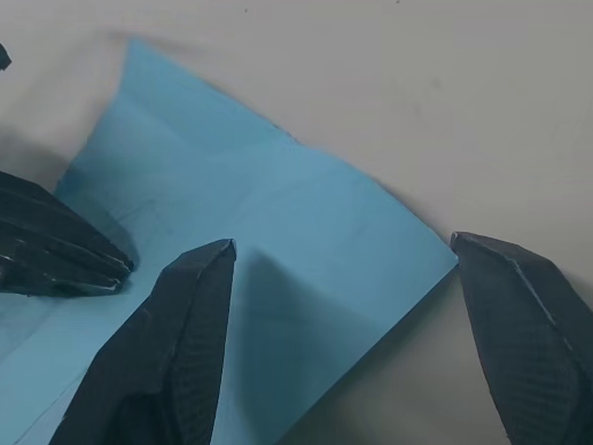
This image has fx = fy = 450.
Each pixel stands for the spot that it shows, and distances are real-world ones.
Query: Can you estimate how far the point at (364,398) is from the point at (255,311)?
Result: About 1.3 inches apart.
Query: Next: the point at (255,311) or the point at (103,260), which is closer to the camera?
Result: Pretty sure it's the point at (255,311).
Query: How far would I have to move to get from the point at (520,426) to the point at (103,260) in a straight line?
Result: Just about 4.4 inches.
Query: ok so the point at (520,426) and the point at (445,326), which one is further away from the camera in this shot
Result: The farther one is the point at (445,326).
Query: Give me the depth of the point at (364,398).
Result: 3.7 inches or so.
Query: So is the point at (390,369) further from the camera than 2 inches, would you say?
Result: Yes.
